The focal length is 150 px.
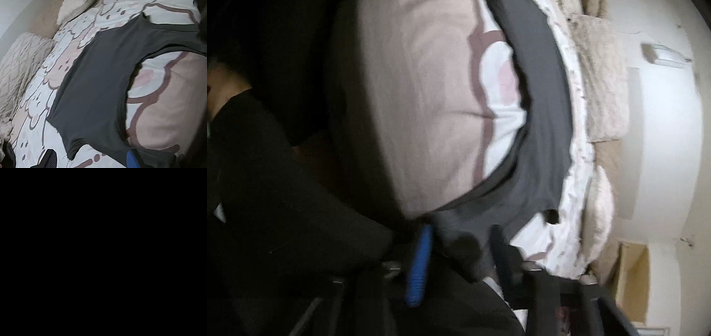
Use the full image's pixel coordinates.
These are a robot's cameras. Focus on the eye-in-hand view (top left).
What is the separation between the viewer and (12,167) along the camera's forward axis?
439mm

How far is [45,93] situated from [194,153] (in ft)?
1.91

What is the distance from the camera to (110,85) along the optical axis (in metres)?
0.30

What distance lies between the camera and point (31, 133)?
49.5cm

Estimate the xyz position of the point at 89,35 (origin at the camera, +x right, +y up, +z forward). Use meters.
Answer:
(-0.051, 0.197, 0.578)

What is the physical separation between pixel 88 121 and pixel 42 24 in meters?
1.14

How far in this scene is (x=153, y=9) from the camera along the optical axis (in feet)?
1.16

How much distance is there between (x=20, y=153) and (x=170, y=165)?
55.6 centimetres

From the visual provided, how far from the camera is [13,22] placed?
1.17 m

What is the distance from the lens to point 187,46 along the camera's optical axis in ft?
0.75

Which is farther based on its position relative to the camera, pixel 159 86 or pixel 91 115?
pixel 91 115

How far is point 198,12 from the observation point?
0.24m

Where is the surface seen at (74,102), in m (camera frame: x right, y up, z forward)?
(-0.073, -0.047, 0.366)

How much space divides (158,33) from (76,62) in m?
0.28

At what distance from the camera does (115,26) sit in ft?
1.49

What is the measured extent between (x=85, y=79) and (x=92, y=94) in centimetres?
7.2

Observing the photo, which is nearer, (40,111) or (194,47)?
(194,47)

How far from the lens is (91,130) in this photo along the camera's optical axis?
268mm

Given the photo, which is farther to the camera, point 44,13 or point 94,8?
point 44,13

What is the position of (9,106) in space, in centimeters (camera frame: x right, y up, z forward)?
(-62.9, -12.9, 84.5)

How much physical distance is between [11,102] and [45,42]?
1.565 feet

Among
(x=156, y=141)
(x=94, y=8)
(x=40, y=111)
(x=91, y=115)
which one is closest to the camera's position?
(x=156, y=141)

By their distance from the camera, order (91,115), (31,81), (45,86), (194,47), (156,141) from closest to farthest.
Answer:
(156,141) < (194,47) < (91,115) < (45,86) < (31,81)
